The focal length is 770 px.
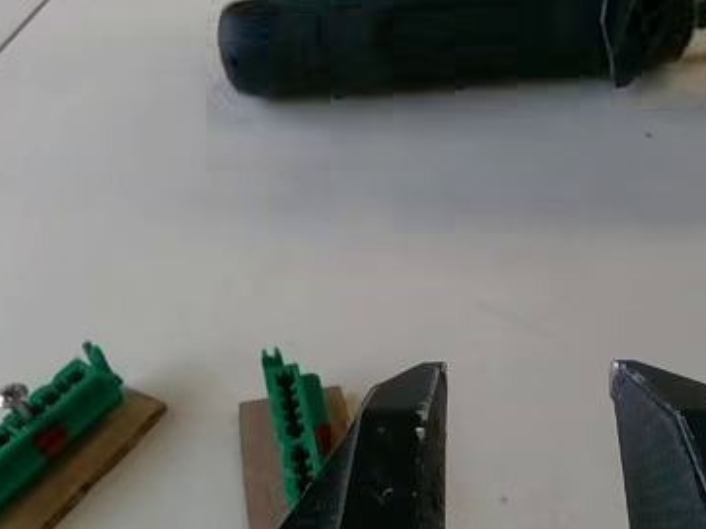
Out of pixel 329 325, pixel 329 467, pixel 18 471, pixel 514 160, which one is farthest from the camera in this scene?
pixel 514 160

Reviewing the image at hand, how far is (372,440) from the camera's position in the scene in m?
0.074

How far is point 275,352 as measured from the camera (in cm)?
19.1

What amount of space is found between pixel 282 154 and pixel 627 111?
12.1cm

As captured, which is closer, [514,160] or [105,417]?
[105,417]

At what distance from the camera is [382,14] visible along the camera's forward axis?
265 mm

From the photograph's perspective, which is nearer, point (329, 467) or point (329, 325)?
point (329, 467)

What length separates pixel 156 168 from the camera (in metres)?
0.263

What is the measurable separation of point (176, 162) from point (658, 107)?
0.550ft

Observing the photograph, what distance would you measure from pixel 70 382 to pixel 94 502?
0.029m

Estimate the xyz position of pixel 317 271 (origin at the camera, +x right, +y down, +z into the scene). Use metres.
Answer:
(-0.010, 0.002, 0.225)

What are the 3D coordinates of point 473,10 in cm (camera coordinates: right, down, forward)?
(4.1, -8.5, 26.0)

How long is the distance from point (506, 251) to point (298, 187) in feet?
0.232

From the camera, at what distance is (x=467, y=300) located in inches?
8.37

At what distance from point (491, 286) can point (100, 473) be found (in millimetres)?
111

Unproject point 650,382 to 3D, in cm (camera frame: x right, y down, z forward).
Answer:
(3.4, 1.4, 8.4)

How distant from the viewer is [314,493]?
7.2 cm

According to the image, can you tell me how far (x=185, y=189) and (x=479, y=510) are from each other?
142 mm

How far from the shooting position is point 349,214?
24.1 cm

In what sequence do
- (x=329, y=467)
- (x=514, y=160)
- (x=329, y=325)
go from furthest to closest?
1. (x=514, y=160)
2. (x=329, y=325)
3. (x=329, y=467)

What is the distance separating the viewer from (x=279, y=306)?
0.711 ft

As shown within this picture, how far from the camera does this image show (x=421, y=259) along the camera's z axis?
0.225 metres
